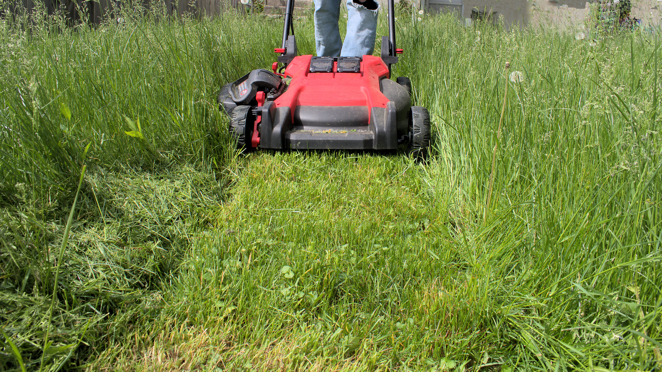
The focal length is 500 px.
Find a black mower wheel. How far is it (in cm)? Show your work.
Location: (419, 133)
Edges: (419, 106), (419, 159)
Apparent size = 159 − 106 = 53 px
Actual size ≈ 16.0 cm
Distance from the camera = focal length × actual size ÷ apparent size = 500 × 16.0 ÷ 53 = 150.9 cm
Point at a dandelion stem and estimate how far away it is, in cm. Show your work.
Location: (494, 150)
Edges: (484, 223), (509, 63)
Apparent size = √((509 − 484)² + (223 − 63)²) = 162 px
Actual size ≈ 32.0 cm
Distance from the camera = focal length × actual size ÷ apparent size = 500 × 32.0 ÷ 162 = 98.8 cm
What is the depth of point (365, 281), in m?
1.032
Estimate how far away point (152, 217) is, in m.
1.145
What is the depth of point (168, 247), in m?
1.122
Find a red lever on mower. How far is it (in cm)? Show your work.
Location: (258, 120)
Edges: (254, 146), (261, 91)
Apparent size = √((261 − 254)² + (146 − 91)²) = 55 px
Actual size ≈ 17.4 cm
Distance from the camera = focal length × actual size ÷ apparent size = 500 × 17.4 ÷ 55 = 158.2 cm
